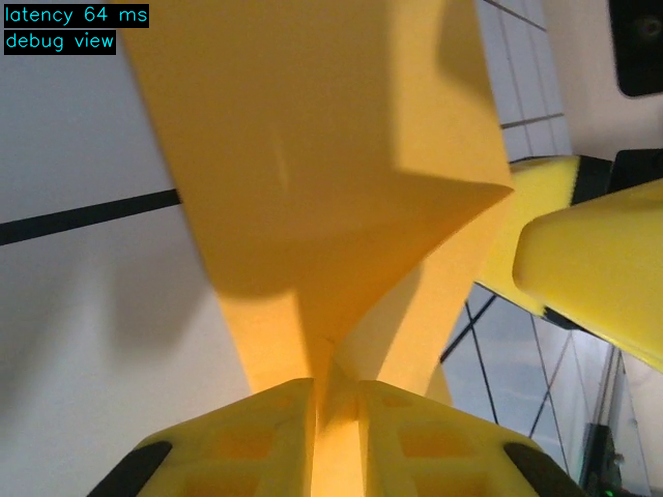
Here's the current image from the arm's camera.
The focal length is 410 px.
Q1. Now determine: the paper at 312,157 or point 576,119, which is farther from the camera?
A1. point 576,119

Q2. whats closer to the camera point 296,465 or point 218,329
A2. point 296,465

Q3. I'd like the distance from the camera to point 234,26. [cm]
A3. 12.1

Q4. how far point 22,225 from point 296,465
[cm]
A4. 6.9

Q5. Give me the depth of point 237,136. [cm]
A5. 11.8

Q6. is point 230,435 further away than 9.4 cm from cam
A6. No.

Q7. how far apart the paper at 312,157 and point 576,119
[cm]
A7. 54.3

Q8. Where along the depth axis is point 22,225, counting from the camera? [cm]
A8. 7.9

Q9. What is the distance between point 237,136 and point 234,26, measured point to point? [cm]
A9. 3.4

